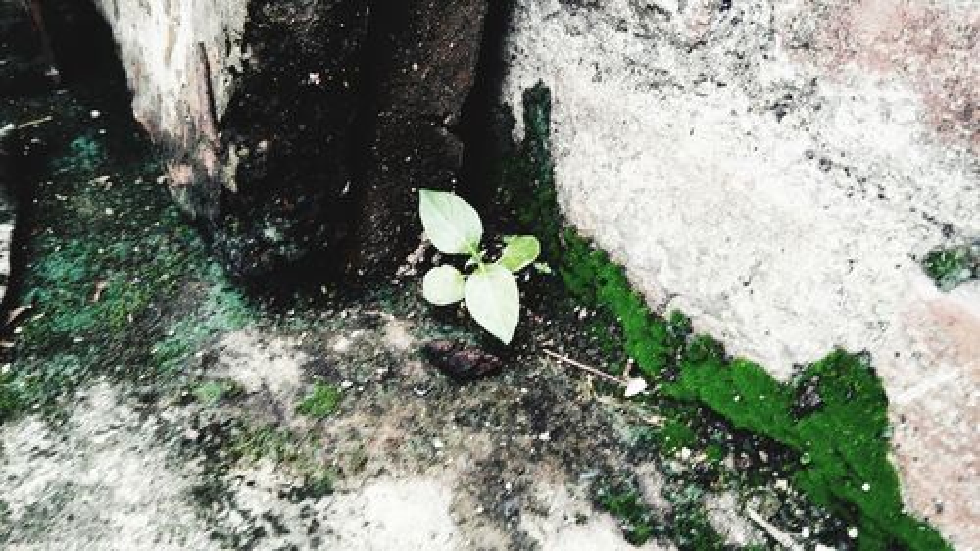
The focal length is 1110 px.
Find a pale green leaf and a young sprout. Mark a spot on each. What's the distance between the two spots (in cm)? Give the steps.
Pale green leaf: at (494, 300), depth ≈ 32.0 cm
Young sprout: at (483, 273), depth ≈ 32.6 cm
Difference in the image plane ≈ 0.9 cm
Depth difference = 32.6 − 32.0 = 0.6 cm
Straight-line distance = √(difference in the image plane² + depth difference²) = √(0.9² + 0.6²) = 1.1 cm
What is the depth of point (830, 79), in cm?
26.7
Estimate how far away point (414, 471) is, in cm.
29.9
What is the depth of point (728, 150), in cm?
28.7
